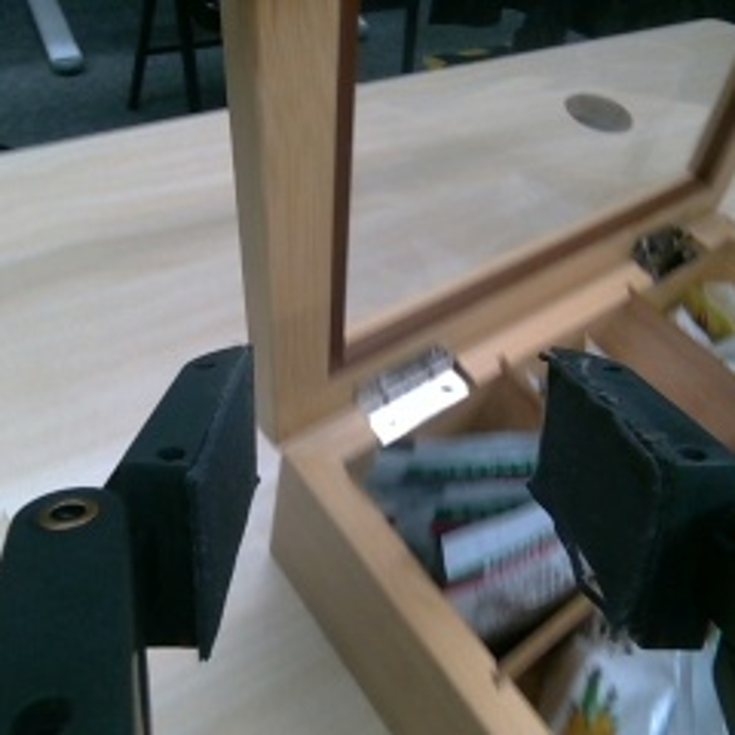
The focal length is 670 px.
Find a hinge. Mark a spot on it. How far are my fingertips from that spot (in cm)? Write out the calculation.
Where the fingertips would meet: at (402, 411), depth ≈ 11.4 cm
Hinge: at (411, 393), depth ≈ 20.6 cm
Forward = object depth − fingertip depth = 20.6 − 11.4 = 9.2 cm
Right of the fingertips ≈ 1.1 cm
Down from the fingertips ≈ 0.1 cm
Distance = √(forward² + right² + down²) = √(9.2² + 1.1² + 0.1²) = 9.3 cm
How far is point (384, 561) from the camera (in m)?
0.170
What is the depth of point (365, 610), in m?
0.187
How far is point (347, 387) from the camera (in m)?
0.200
